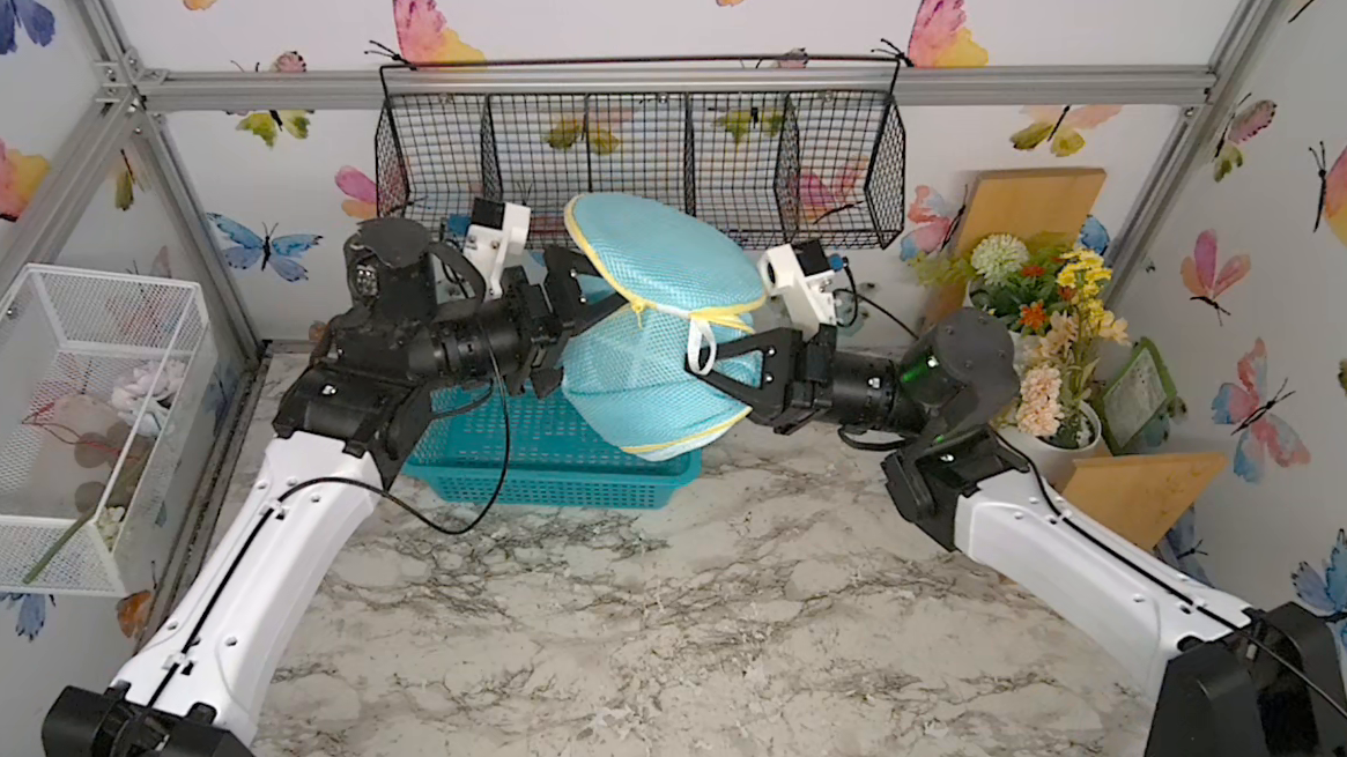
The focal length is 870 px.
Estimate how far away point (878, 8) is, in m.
0.921
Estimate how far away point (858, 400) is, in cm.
65.5
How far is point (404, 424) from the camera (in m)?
0.562
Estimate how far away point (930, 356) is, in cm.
59.5
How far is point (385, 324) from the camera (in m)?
0.575
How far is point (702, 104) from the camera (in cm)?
95.3
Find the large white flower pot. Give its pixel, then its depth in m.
(1026, 272), 0.998 m
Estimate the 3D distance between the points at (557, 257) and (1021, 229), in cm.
68.7
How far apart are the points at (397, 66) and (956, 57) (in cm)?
61.5
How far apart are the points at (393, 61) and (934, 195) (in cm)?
66.2
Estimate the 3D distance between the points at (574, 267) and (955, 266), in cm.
61.2
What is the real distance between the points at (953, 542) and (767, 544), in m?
0.410
